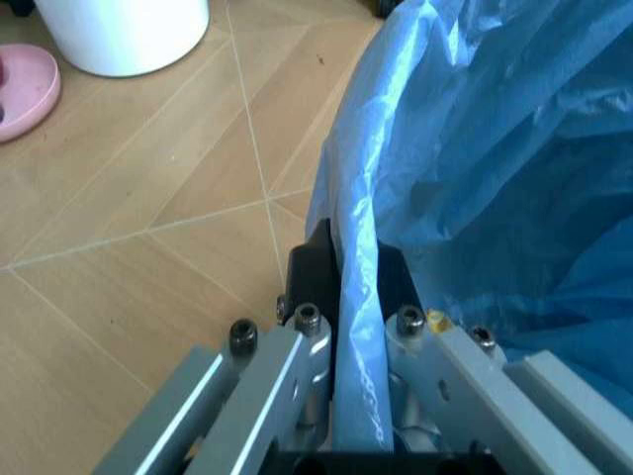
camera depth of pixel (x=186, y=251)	20.3 in
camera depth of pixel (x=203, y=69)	28.3 in
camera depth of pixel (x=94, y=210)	21.3 in
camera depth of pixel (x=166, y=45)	26.9 in
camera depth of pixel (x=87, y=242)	20.2 in
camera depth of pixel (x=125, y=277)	19.3 in
